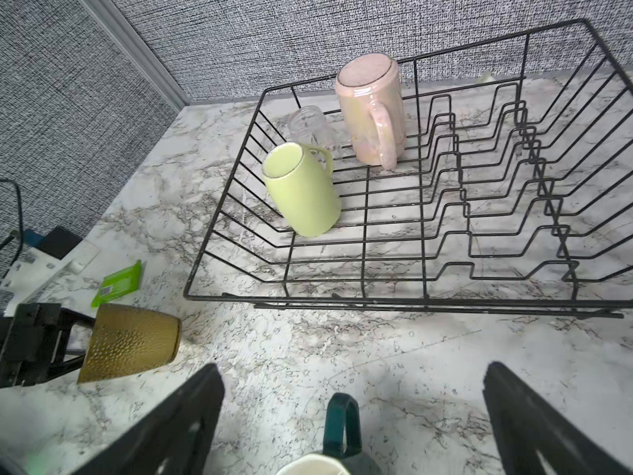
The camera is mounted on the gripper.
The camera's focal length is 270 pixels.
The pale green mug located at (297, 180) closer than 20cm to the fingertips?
no
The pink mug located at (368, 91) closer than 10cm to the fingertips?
no
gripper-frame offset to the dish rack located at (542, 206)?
24.9cm to the right, 4.2cm down, 25.0cm forward
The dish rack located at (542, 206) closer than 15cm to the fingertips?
no
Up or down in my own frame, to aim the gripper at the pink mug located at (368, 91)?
up
